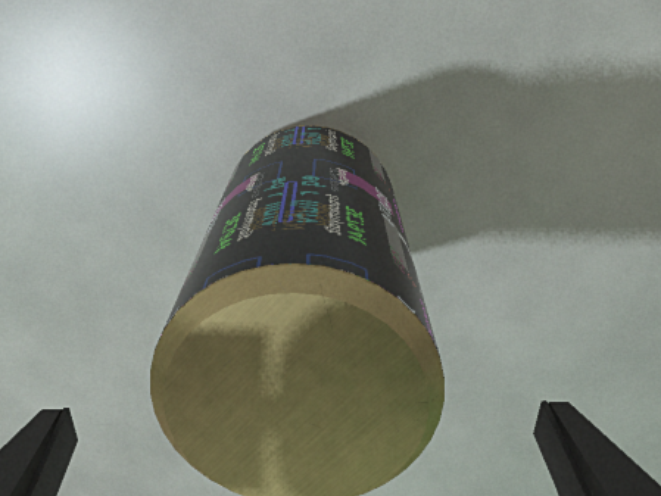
I want to know how far the can located at 301,330 is from the camera. No need to be exact.
=> The can located at 301,330 sits about 13 cm away.
I want to know how far point 218,317 is from the camera. No need to be exact.
=> Point 218,317 sits about 12 cm away.
I want to know how far point 106,47 is from the camera. No need to be exact.
=> Point 106,47 sits about 22 cm away.
I want to know how far point 605,424 is from the camera. No need to be exact.
=> Point 605,424 sits about 29 cm away.
I want to know how far point 542,102 is from the camera. No need to be exact.
=> Point 542,102 sits about 23 cm away.
I want to know how far point 109,105 is from the camera. No need to be exact.
=> Point 109,105 sits about 23 cm away.
Estimate, in the real 3D scene, the distance from point 106,47 to the can located at 301,330. No need to be exact.
=> Around 15 cm, point to point.
